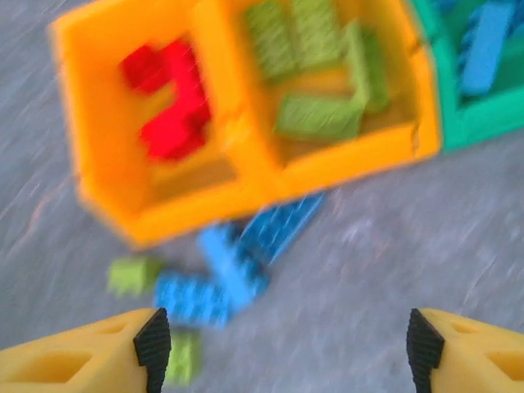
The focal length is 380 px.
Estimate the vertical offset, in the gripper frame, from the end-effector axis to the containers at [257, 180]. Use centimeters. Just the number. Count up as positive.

-4.1

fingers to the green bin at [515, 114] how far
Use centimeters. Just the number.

21.9

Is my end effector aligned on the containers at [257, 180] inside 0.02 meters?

no

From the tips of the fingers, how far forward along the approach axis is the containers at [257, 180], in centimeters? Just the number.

16.7

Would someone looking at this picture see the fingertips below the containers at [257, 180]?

yes

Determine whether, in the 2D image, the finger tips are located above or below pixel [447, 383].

above

